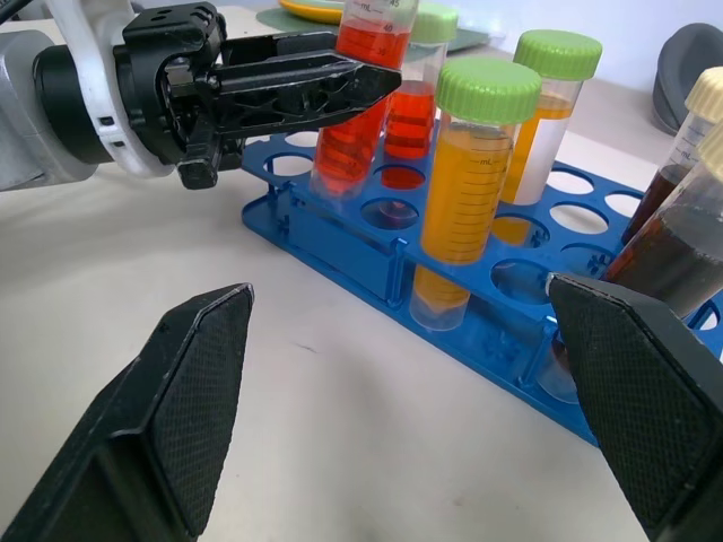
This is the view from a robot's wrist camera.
Query: Work out how far the spot at column 381, row 167 is from the camera's viewpoint. Report lengths in m.
Result: 0.254 meters
Query: What's the camera's distance to the spot at column 425, row 344? Report lengths in m.
Result: 0.211 meters
Query: Determine whether the spot at column 330, row 439 or the spot at column 206, row 264 is closer to the camera.
Result: the spot at column 330, row 439
Query: Estimate how far from the lens the spot at column 545, row 204 is. Report lengths in m.
Result: 0.236 meters
